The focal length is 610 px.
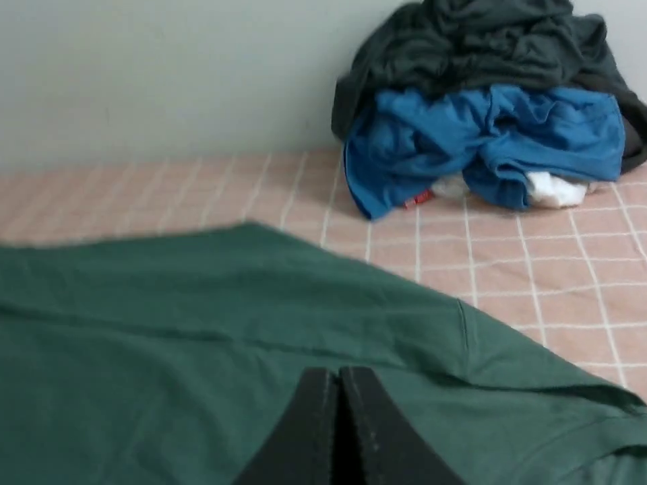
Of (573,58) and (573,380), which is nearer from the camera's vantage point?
(573,380)

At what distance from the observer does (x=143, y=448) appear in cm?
44.0

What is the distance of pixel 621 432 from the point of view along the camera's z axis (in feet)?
1.326

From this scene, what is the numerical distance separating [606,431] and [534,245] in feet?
0.662

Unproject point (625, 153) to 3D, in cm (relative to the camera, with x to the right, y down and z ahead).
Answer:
(29.9, -8.8, 61.3)

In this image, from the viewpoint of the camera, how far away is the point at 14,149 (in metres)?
0.880

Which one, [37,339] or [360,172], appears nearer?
[37,339]

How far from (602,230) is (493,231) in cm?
9.6

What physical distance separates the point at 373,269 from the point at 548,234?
172 mm

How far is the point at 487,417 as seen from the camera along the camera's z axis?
42.9cm

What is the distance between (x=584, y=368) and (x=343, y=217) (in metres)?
0.290

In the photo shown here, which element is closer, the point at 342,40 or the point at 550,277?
the point at 550,277

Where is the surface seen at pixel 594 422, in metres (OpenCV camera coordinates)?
(0.183, 0.121, 0.414)

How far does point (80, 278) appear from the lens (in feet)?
1.967

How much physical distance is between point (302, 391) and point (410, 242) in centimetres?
50.6

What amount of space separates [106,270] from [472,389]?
365 millimetres

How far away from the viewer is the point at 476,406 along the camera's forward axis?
43.7 centimetres

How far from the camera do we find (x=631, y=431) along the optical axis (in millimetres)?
403

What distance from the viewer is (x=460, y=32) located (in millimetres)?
630

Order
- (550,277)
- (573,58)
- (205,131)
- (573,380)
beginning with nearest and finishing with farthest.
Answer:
(573,380) < (550,277) < (573,58) < (205,131)

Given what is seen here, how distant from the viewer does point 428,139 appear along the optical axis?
590 millimetres

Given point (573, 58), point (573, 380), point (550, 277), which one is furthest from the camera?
point (573, 58)

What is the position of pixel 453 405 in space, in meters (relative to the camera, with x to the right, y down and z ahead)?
(0.093, 0.118, 0.440)
